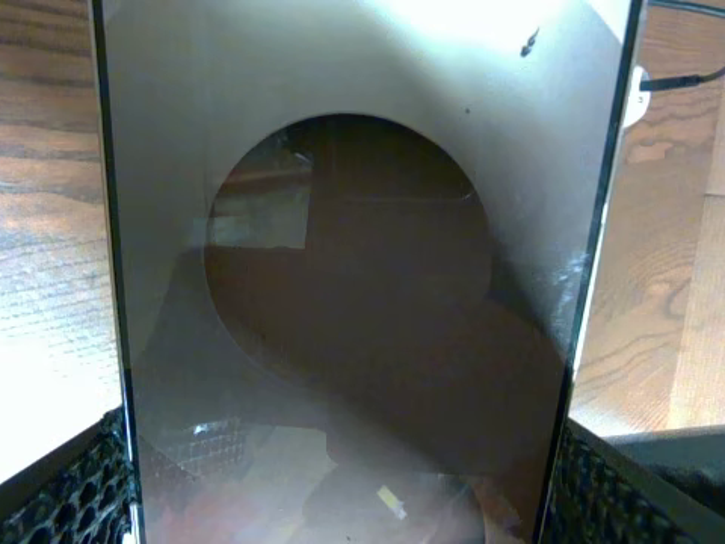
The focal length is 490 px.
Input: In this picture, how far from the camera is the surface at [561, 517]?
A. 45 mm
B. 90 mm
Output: B
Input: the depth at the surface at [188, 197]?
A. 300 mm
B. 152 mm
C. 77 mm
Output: C
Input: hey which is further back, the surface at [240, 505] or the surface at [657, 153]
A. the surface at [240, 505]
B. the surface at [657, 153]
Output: B
